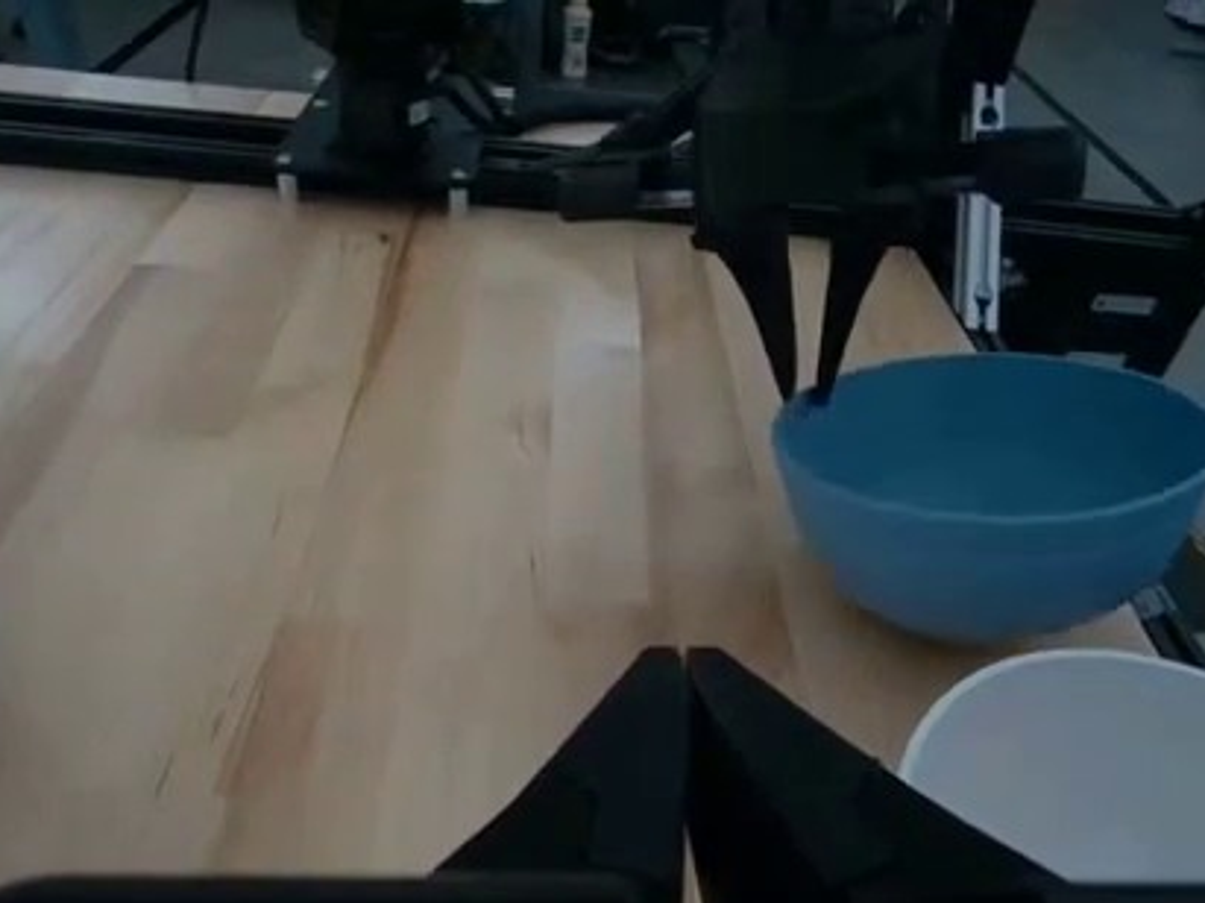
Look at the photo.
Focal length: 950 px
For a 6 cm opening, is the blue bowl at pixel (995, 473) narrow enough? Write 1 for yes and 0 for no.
0
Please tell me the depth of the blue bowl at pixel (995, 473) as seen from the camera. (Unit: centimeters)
about 39.6 cm
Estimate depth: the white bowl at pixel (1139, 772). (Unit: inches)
about 10.5 in
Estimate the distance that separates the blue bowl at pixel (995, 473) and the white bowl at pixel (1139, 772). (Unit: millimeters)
about 159 mm
